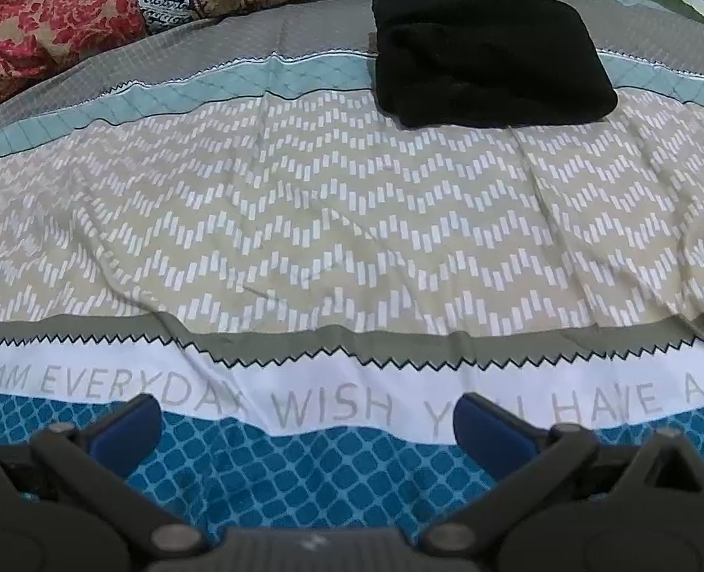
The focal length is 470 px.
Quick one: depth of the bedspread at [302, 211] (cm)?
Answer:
31.2cm
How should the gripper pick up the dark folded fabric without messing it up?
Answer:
Pinch through all the layers at an edge and lift slowly so it stays folded, without catching the cover below.
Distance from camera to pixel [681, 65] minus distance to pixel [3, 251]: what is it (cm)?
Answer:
10.4cm
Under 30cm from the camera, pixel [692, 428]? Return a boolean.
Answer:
True
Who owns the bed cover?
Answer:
Can't tell from the photo.
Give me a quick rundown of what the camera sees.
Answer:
The gripper is over a patterned bedspread with bands of teal, white, beige and grey, one of them printed with words. A folded black cloth item lies near the top of the view. Some red floral fabric shows in the upper left corner.
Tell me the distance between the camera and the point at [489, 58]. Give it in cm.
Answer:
34.5cm
